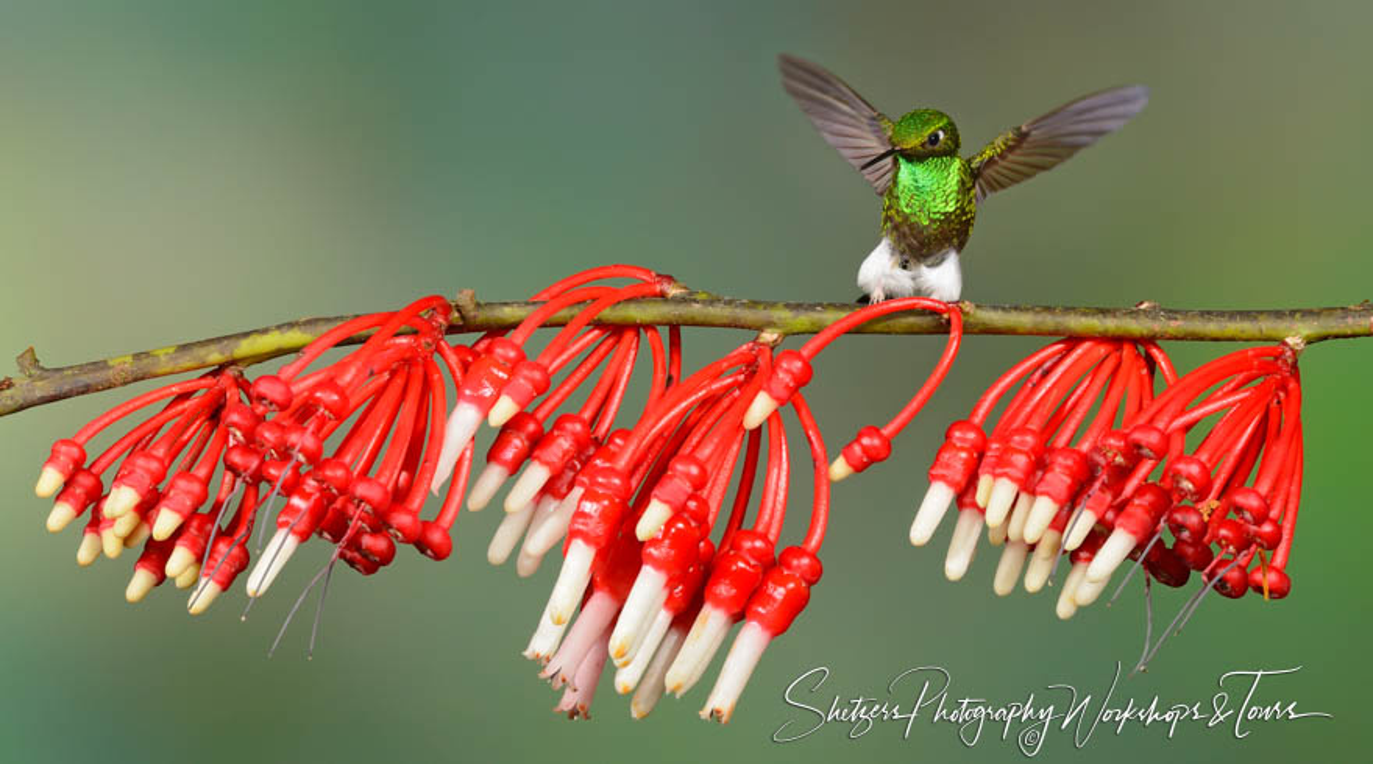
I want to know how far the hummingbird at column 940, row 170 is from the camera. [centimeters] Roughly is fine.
46 cm
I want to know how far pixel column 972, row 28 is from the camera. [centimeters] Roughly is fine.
57 cm
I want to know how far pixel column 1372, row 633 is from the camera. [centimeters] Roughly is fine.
53 cm
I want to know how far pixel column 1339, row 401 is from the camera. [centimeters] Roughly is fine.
55 cm
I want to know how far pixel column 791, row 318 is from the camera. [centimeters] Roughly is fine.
38 cm
